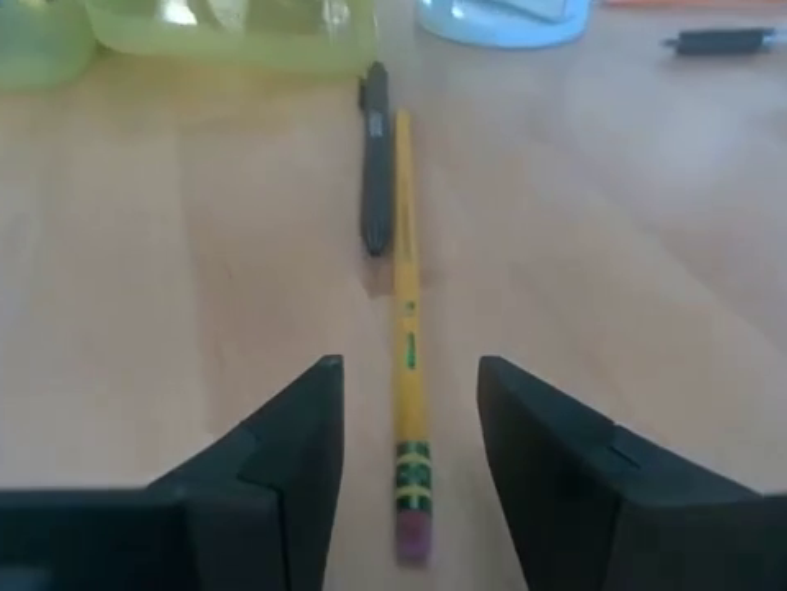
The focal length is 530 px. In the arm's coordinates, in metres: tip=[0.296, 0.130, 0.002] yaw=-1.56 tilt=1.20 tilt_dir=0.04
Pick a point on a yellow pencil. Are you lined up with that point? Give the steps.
Yellow pencil: at (409, 378)
Where the gripper would land, going straight down: (419, 425)
Gap right in the image ≈ -0.002 m
Gap up in the image ≈ 0.014 m
Image right, in the arm's axes = (cos(yaw), sin(yaw)) = (cos(-1.56), sin(-1.56)) = (0.011, -1.000)
Image up, in the arm's axes = (-sin(yaw), cos(yaw)) = (1.000, 0.011)
Move = gap right * image right + gap up * image up = -0.002 * (0.011, -1.000) + 0.014 * (1.000, 0.011) = (0.014, 0.002) m
Goal = tip + move = (0.296, 0.130) + (0.014, 0.002) = (0.310, 0.132) m
Length of the move = sqrt(0.014^2 + 0.002^2) = 0.014 m
Lined up (within 0.02 m)? 0.014 < 0.02, so yes
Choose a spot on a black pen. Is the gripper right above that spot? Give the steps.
Black pen: at (374, 156)
Where the gripper would land, going straight down: (419, 425)
Gap right in the image ≈ -0.010 m
Gap up in the image ≈ 0.117 m
Image right, in the arm's axes = (cos(yaw), sin(yaw)) = (cos(-1.56), sin(-1.56)) = (0.011, -1.000)
Image up, in the arm's axes = (-sin(yaw), cos(yaw)) = (1.000, 0.011)
Move = gap right * image right + gap up * image up = -0.010 * (0.011, -1.000) + 0.117 * (1.000, 0.011) = (0.117, 0.011) m
Goal = tip + move = (0.296, 0.130) + (0.117, 0.011) = (0.413, 0.141) m
Length of the move = sqrt(0.117^2 + 0.011^2) = 0.118 m
Lined up (within 0.02 m)? 0.118 >= 0.02, so no
